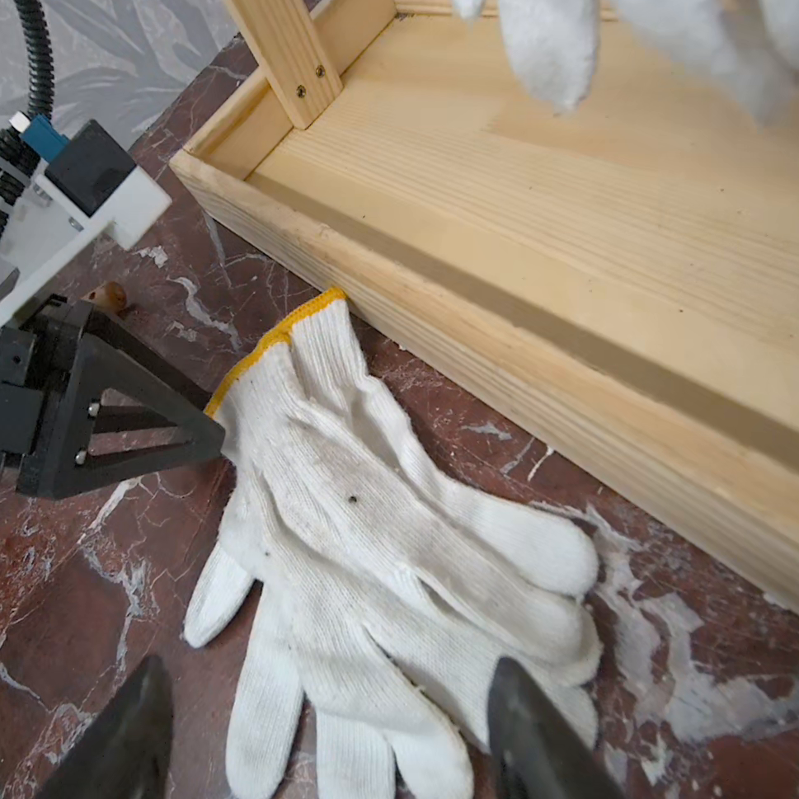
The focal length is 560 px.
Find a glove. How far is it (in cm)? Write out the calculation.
Position in the image: (420, 576)
Edges: (227, 744), (476, 491)
Size in pixels = sqrt((476 - 227)^2 + (744 - 491)^2) = 355 px
Physical size: about 13.8 cm
Distance = focal length * physical size / size in pixels = 560 * 13.8 / 355 = 21.8 cm
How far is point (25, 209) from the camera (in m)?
0.221
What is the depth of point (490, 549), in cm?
21.1
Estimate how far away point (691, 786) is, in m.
0.159
